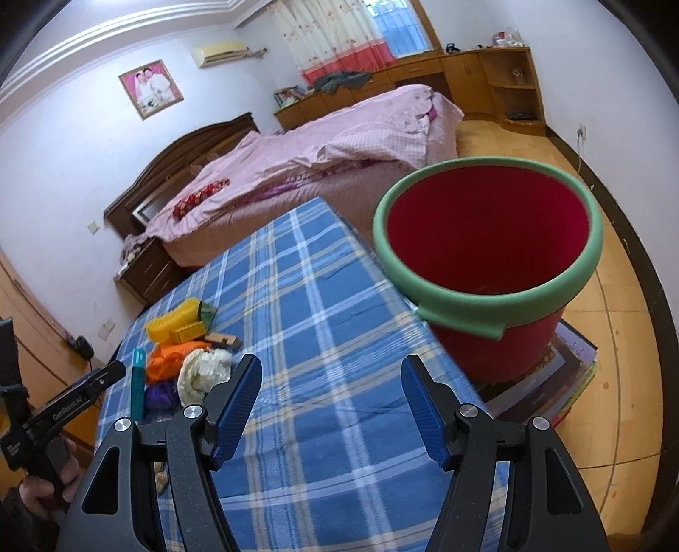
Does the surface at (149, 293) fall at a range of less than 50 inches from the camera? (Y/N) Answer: N.
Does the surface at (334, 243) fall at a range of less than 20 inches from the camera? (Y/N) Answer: Y.
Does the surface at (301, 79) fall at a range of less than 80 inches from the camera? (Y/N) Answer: N.
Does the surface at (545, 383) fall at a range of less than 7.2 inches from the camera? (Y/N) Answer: N.
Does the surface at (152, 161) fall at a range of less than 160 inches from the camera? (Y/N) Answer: Y.
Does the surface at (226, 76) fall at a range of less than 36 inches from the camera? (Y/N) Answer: N.
